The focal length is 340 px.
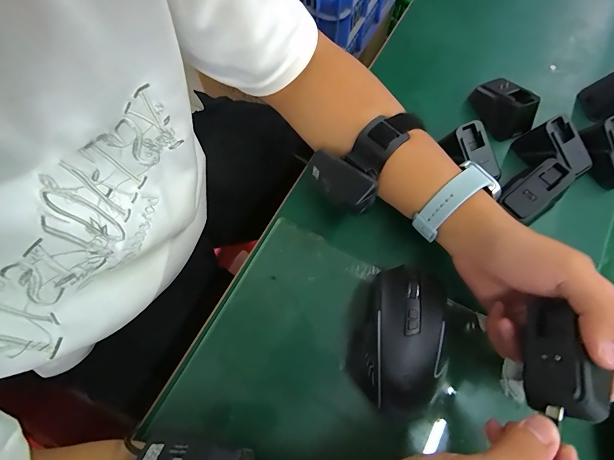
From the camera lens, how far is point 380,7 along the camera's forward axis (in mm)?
818

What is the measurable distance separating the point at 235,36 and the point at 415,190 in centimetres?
19.1

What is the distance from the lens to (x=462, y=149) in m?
0.330

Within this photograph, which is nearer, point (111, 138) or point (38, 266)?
point (38, 266)

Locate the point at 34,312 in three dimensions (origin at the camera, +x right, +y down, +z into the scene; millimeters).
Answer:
(-205, 62, 254)

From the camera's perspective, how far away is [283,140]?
0.674 m

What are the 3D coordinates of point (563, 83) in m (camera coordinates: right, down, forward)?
(0.295, -0.168, 0.389)

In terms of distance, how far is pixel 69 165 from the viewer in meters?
0.263

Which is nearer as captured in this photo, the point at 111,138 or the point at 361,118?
the point at 111,138

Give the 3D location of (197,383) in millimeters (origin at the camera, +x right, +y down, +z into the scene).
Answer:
(-96, 134, 294)

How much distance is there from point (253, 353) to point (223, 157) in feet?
1.624

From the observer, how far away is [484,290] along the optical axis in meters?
0.270

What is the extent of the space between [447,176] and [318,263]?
5.41 inches

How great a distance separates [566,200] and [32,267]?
526 mm

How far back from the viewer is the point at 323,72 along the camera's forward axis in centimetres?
31.6

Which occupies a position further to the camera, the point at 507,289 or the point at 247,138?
the point at 247,138

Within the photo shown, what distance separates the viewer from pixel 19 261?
8.62 inches

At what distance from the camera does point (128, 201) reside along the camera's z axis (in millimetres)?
313

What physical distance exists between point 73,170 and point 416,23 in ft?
1.395

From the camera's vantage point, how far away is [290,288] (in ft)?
1.049

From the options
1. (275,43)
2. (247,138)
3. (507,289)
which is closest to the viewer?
(507,289)

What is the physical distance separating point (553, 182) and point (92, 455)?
43.8 cm

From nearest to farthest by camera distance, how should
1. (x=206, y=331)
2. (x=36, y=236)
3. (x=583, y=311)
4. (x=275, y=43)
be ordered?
1. (x=583, y=311)
2. (x=36, y=236)
3. (x=275, y=43)
4. (x=206, y=331)
